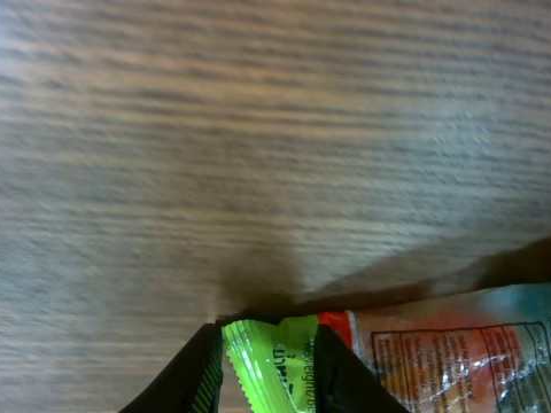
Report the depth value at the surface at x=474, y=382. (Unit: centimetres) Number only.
9.2

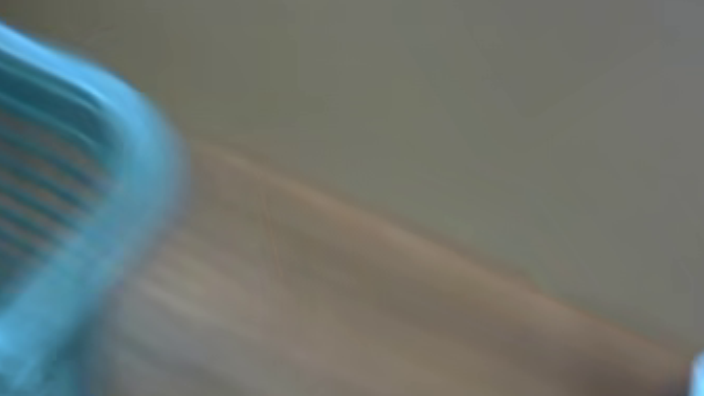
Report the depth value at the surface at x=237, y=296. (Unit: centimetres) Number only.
58.9

